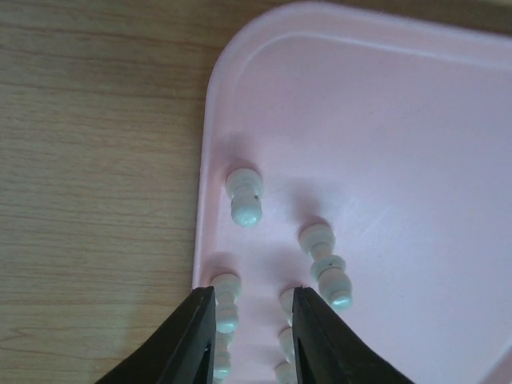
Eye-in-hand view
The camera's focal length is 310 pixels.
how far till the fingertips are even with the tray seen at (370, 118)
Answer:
5.5 cm
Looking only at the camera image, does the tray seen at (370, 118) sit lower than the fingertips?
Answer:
No
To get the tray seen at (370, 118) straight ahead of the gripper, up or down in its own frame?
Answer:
Up
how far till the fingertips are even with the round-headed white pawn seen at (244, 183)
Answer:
4.7 cm
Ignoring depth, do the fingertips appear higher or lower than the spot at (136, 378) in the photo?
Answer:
Higher
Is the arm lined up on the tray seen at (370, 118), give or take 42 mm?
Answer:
No
